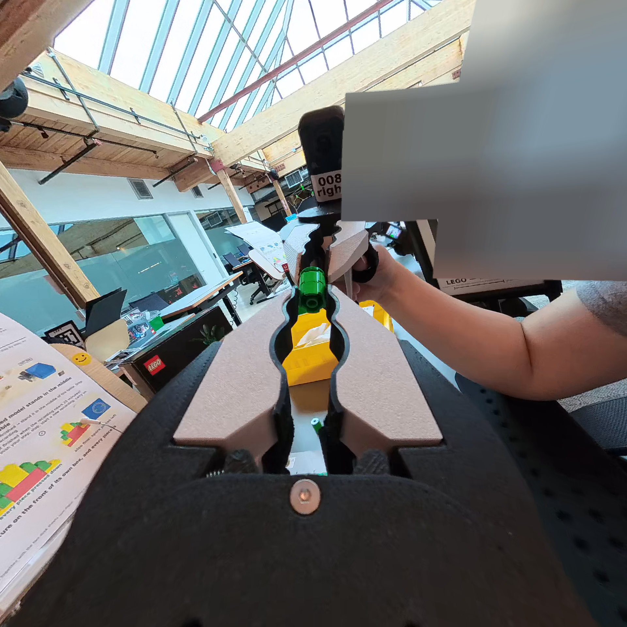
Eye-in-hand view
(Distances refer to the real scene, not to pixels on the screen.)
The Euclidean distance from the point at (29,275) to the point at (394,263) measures 4.89 meters.
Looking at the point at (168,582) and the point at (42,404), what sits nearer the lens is the point at (168,582).
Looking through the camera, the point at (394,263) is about 0.32 meters away.
